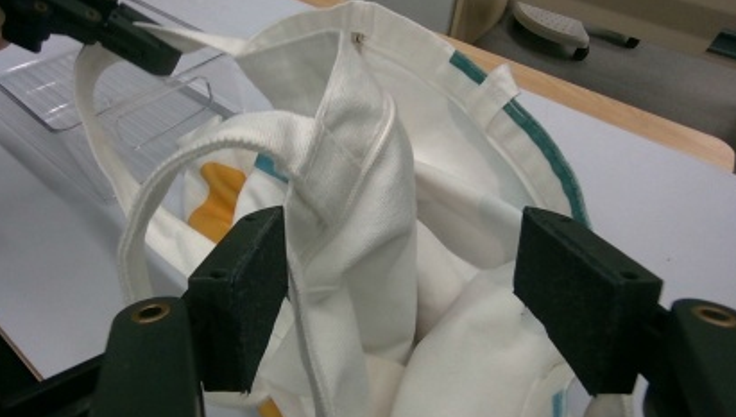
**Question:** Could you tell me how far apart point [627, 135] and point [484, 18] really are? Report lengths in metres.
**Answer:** Approximately 1.55 m.

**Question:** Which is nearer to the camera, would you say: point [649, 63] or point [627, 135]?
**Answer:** Point [627, 135].

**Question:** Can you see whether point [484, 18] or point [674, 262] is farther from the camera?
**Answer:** Point [484, 18].

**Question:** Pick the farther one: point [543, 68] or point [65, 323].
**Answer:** Point [543, 68].

